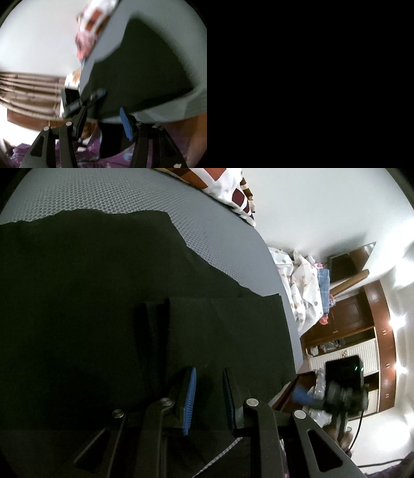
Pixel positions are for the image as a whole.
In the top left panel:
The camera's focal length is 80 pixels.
Q: Say the depth of the point at (64, 75).
A: about 115.6cm
Q: Say the depth of the pants at (142, 71).
A: about 14.1cm
Q: Say the depth of the point at (92, 114).
A: about 30.4cm
Q: Say the depth of the point at (68, 35).
A: about 54.7cm
Q: Say the depth of the point at (42, 54).
A: about 67.2cm
Q: Say the depth of the point at (109, 38).
A: about 30.7cm
Q: am i right that the point at (109, 103) is further from camera than the point at (73, 52)
Write 1 for yes and 0 for no.
A: 0
